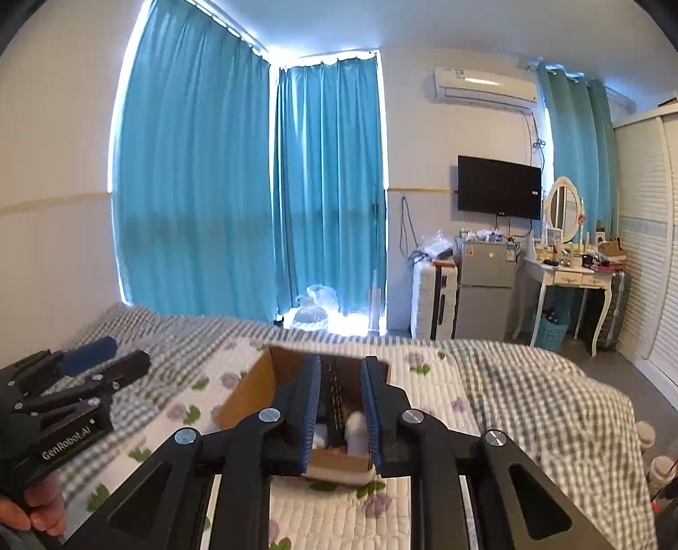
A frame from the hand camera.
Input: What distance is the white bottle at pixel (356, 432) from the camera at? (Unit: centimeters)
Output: 35.8 centimeters
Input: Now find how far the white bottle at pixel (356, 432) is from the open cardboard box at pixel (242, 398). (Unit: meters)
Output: 0.174 meters
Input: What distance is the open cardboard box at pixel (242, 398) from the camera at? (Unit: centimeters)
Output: 35.2 centimeters
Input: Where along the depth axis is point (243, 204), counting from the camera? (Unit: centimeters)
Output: 174.8 centimeters
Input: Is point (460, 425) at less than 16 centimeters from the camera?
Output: no
